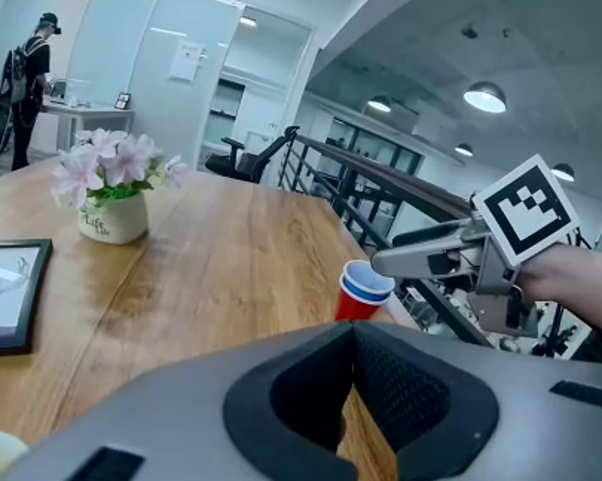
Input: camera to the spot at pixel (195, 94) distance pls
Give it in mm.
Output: roughly 2397 mm
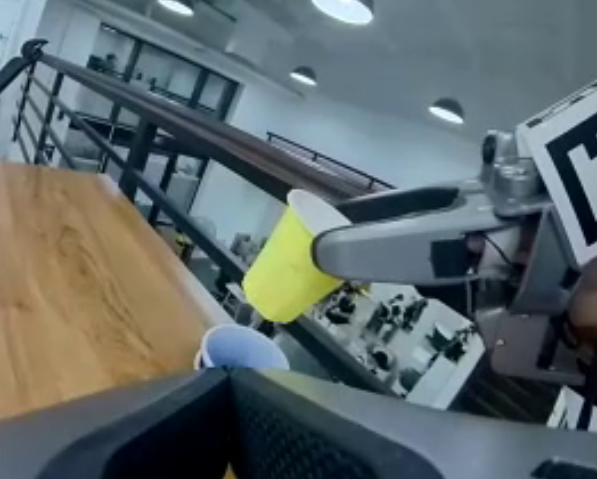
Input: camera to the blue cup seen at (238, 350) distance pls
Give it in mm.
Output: roughly 301 mm
